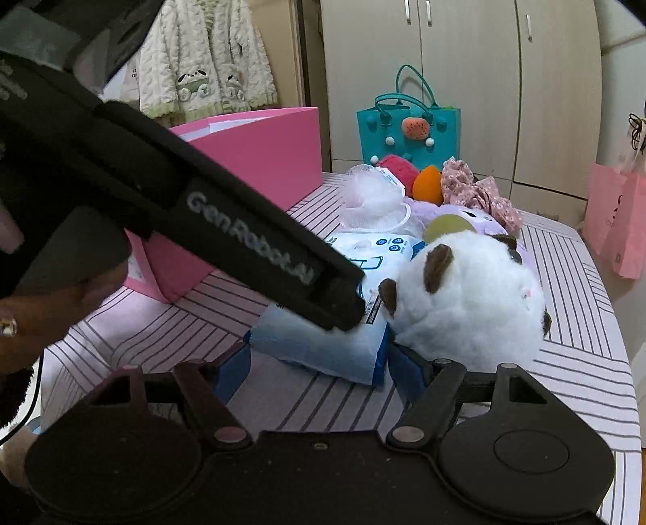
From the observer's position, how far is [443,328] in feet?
0.361

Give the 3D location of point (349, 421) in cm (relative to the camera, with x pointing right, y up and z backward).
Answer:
(1.5, -6.6, -13.1)

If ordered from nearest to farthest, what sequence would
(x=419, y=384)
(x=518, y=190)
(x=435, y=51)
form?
(x=419, y=384) < (x=435, y=51) < (x=518, y=190)

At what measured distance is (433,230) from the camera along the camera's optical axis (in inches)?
7.72

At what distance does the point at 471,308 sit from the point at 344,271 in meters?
0.059

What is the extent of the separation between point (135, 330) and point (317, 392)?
141 mm

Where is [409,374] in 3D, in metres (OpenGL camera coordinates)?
(0.035, -0.036, -0.109)

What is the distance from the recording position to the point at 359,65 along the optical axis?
0.827 metres

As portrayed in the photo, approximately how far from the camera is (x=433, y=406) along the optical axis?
0.230 ft

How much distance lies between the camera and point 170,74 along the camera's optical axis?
69.6cm

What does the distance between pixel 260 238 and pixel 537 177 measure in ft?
3.703

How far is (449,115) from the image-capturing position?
685 millimetres

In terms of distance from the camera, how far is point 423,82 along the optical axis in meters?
0.772

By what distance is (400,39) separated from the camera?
724 millimetres

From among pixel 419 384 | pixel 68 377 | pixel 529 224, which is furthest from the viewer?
pixel 529 224

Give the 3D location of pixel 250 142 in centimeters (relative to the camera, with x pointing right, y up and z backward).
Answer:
(-6.2, 12.5, -24.8)

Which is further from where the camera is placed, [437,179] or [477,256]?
[437,179]

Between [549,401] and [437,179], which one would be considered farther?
[437,179]

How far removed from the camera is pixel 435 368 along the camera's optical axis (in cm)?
10.1

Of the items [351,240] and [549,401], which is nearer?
[549,401]

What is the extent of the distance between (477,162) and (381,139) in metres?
0.368

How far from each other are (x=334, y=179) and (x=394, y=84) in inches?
27.41

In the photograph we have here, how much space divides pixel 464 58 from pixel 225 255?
105.8 cm
